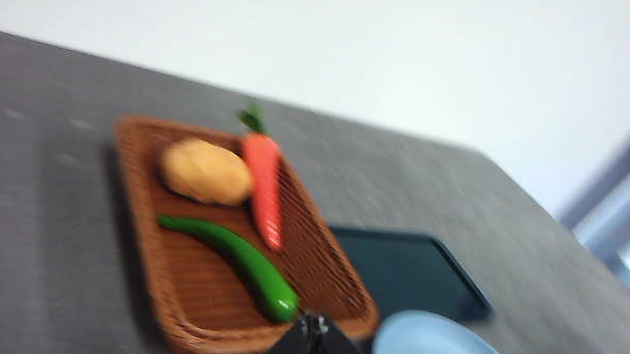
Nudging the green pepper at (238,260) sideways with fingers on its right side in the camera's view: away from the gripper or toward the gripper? away from the gripper
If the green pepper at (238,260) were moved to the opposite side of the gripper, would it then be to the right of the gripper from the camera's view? yes
